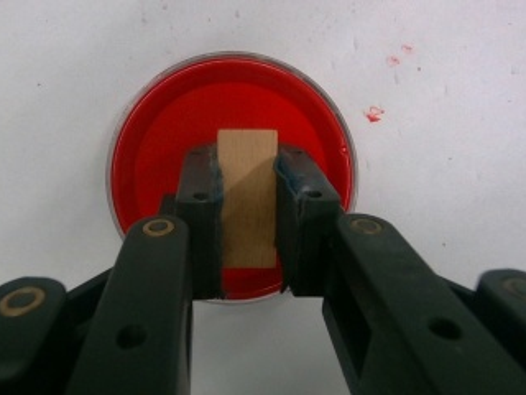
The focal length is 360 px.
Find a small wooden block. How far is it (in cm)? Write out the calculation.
Position in the image: (247, 145)
Opposite edges: (247, 130), (247, 267)
Apparent span = 267 - 130 = 137 px
Actual span ~ 3.9 cm
Depth = focal length * actual span / apparent span = 360 * 3.9 / 137 = 10.2 cm
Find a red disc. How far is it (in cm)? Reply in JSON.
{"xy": [230, 91], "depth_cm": 11.1}
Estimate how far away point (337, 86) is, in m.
0.120
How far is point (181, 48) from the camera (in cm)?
12.2
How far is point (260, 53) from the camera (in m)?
0.121
